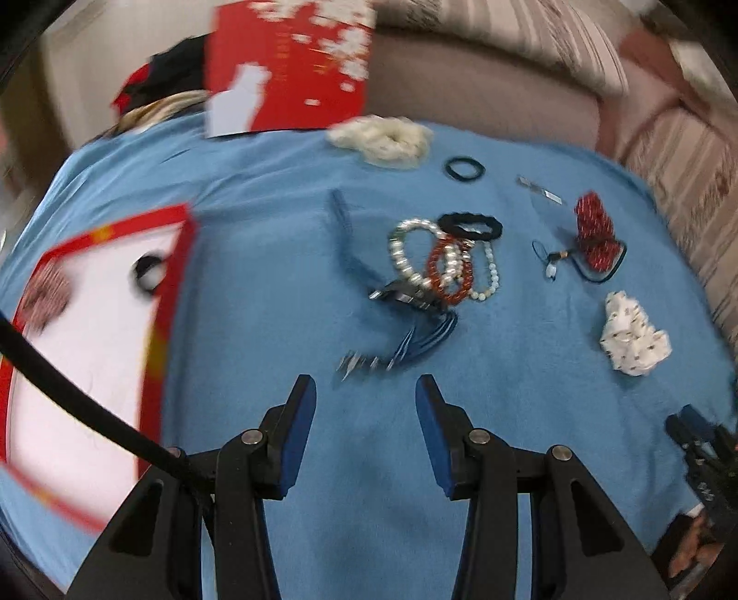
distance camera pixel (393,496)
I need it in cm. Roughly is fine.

13 centimetres

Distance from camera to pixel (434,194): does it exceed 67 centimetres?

no

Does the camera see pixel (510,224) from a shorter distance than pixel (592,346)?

no

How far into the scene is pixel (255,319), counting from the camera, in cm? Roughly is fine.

19 centimetres

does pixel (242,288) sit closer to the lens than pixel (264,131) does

yes

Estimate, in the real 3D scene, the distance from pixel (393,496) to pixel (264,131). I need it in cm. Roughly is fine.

45 centimetres

